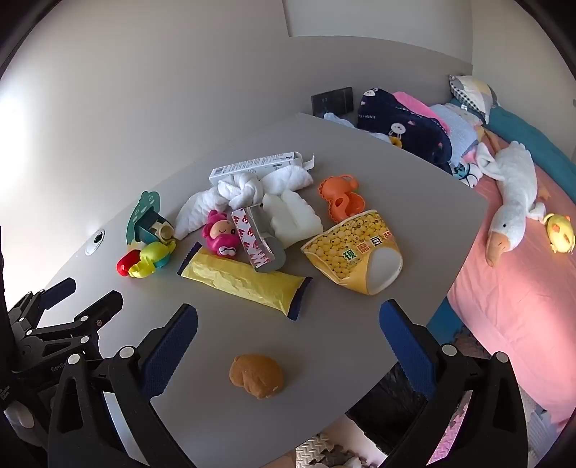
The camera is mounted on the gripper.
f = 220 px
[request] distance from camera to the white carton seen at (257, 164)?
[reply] 311 millimetres.
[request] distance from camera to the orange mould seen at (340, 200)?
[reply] 258 millimetres.
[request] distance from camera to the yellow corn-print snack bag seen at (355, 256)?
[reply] 218 millimetres.
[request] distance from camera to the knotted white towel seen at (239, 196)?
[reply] 267 millimetres.
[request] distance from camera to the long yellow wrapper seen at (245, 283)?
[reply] 209 millimetres.
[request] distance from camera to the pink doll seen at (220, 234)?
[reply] 235 millimetres.
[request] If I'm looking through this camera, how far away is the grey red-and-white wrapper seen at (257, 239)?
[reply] 220 millimetres.
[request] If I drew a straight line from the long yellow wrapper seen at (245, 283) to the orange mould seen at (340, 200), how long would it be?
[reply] 147 millimetres.
